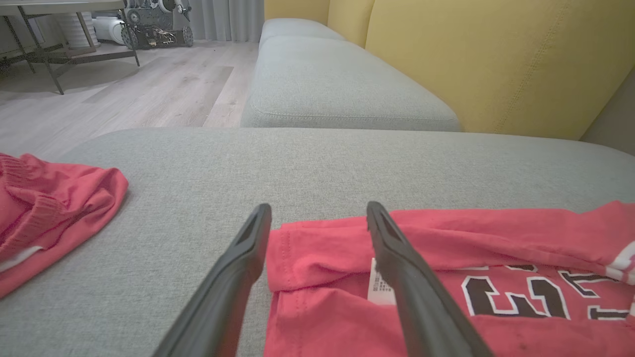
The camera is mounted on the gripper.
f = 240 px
Input: What's the distance to the spot at pixel x=68, y=245 from the camera position? (in inches) Number only.
Output: 7.1
Input: Need depth of the spot at pixel x=106, y=36 from the camera. (in inches) Number only.
Output: 95.8
Input: For my depth test, please say which of the spot at pixel x=52, y=297 and the spot at pixel x=126, y=154 is the farther object.
Output: spot at pixel x=126, y=154
